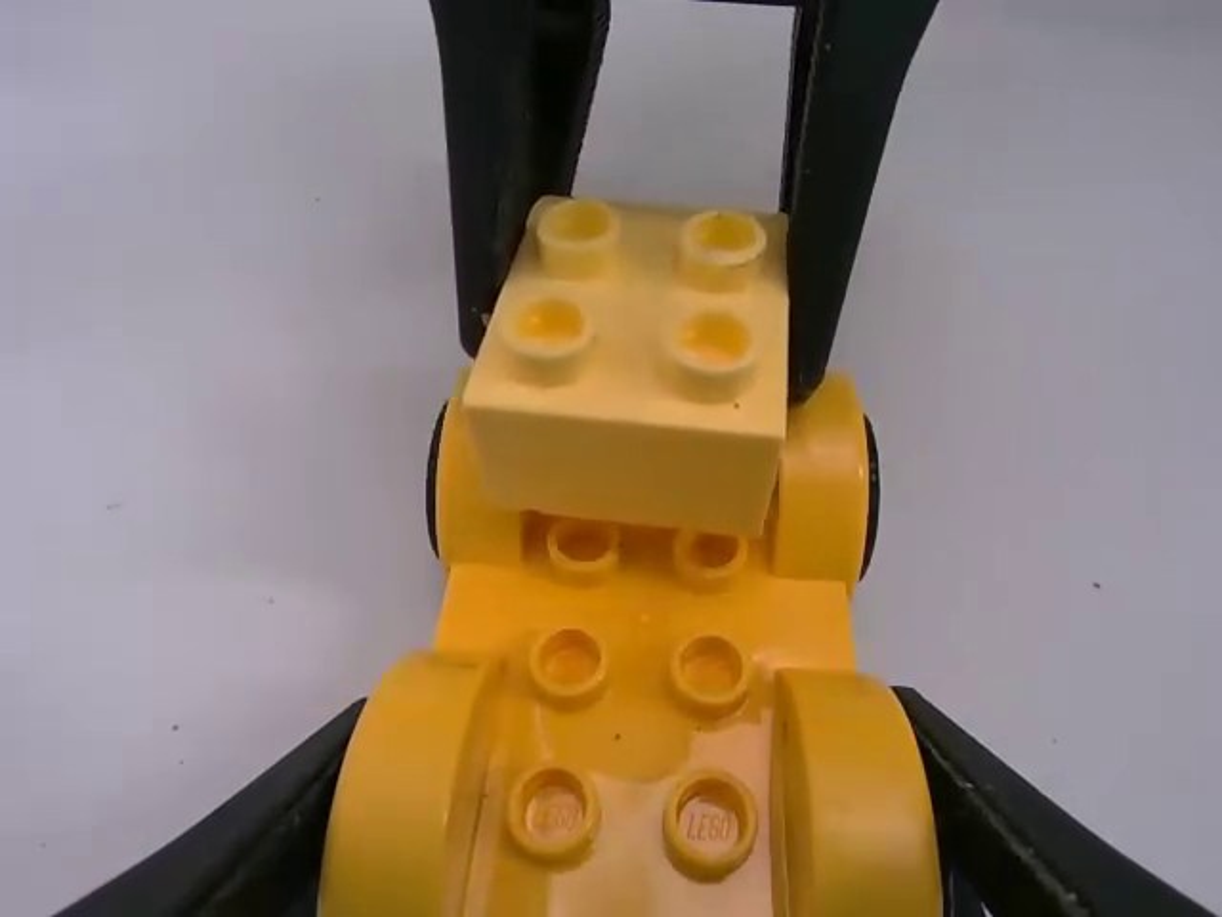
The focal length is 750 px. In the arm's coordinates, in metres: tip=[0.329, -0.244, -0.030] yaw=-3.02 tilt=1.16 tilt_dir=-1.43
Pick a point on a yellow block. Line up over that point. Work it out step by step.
Yellow block: at (625, 396)
Spot straight below the gripper: (631, 736)
Error right in the picture: about 0.001 m
Error up in the picture: about 0.019 m
Picture right, in the arm's axes = (cos(yaw), sin(yaw)) = (cos(-3.02), sin(-3.02)) = (-0.993, -0.121)
Picture up, in the arm's axes = (-sin(yaw), cos(yaw)) = (0.121, -0.993)
Move = error right * picture right + error up * picture up = 0.001 * (-0.993, -0.121) + 0.019 * (0.121, -0.993) = (0.001, -0.019) m
Goal = tip + move = (0.329, -0.244) + (0.001, -0.019) = (0.330, -0.263) m
Length of the move = sqrt(0.001^2 + (-0.019)^2) = 0.019 m
Lined up already (within 0.02 m)? 0.019 < 0.02, so yes
